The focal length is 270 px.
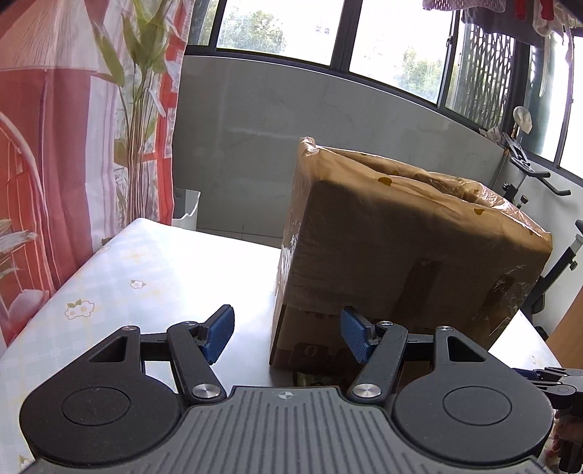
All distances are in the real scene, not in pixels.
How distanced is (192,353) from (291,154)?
1.435 metres

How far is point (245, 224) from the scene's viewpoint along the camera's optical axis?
159.9cm

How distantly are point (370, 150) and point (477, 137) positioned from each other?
2.785 feet

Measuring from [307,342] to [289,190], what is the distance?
4.342 ft

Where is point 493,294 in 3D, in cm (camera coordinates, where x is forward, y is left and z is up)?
(22.4, -21.9, -5.0)

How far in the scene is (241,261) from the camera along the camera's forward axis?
1.514 feet

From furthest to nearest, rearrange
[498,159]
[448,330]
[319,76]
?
1. [498,159]
2. [319,76]
3. [448,330]

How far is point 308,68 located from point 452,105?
104.5 centimetres

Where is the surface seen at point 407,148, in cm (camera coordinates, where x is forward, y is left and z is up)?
(144.2, -72.5, 58.9)

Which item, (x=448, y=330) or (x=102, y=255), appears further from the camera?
(x=102, y=255)

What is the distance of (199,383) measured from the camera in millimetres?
63

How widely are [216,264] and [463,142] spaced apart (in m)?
1.775

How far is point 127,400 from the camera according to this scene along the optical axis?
0.050 meters

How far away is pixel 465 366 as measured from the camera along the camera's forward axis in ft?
0.201

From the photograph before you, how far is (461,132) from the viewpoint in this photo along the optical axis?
4.588ft

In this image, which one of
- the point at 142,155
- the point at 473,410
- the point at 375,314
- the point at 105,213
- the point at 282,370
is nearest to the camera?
the point at 473,410

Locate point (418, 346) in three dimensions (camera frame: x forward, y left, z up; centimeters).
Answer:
(8.8, -4.9, -3.7)

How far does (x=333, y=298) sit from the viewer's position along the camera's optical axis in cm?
23.0

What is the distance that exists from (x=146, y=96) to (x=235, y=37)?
1075 mm

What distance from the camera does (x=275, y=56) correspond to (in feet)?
4.072

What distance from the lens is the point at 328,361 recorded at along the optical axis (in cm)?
27.3

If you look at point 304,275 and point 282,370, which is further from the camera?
point 282,370
